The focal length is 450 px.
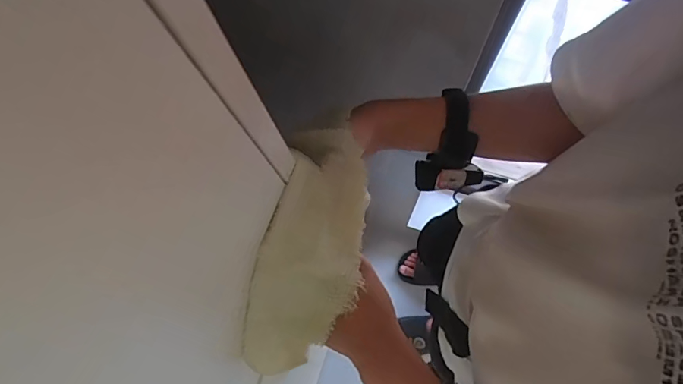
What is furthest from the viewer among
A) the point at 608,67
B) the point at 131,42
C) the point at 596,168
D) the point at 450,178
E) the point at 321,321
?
the point at 131,42

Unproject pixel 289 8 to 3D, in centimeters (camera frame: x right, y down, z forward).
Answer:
(-6.2, -22.0, 53.5)

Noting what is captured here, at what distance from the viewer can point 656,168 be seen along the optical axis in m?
0.23

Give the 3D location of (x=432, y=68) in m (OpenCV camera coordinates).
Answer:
(0.116, -0.157, 0.555)

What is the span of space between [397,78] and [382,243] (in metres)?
0.92

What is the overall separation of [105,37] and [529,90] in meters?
0.49

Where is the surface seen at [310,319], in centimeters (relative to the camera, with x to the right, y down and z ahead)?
(-2.6, 11.0, 39.4)

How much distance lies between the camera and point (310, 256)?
0.36m

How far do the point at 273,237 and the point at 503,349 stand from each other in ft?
0.67

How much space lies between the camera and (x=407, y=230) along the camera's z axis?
4.758ft

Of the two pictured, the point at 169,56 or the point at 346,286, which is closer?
the point at 346,286

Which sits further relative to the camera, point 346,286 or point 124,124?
point 124,124

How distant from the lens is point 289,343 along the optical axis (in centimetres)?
40.3

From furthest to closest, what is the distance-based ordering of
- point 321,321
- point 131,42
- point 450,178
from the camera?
point 131,42, point 450,178, point 321,321

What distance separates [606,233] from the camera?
263mm

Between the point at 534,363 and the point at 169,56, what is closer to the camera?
the point at 534,363

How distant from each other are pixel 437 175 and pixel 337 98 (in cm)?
21.1

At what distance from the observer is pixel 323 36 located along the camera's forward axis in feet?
1.82

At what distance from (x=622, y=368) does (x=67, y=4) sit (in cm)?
63.4

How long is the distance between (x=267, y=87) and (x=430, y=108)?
27.1cm

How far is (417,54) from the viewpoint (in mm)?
546

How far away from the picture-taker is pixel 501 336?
36.2 cm

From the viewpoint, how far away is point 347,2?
0.51 metres
